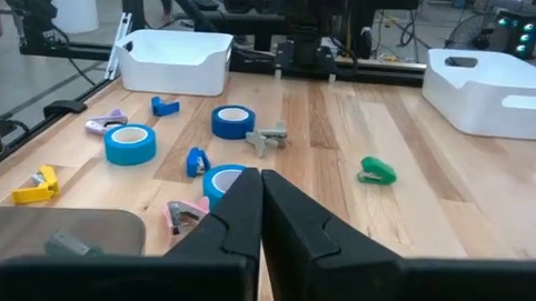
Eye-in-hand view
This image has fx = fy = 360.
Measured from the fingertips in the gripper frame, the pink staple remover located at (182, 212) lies 2 inches left, 6 inches down and 8 inches forward.
